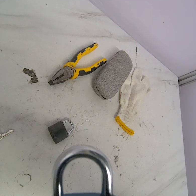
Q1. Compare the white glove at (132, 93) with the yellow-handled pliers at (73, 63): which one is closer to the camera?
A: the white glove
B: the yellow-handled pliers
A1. B

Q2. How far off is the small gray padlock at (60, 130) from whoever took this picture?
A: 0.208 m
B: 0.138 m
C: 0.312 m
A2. C

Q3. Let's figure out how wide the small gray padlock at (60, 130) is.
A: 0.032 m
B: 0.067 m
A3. A

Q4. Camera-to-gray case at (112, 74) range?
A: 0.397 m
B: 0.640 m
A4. A

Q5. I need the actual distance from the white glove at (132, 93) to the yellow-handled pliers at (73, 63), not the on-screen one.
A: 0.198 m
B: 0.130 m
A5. A

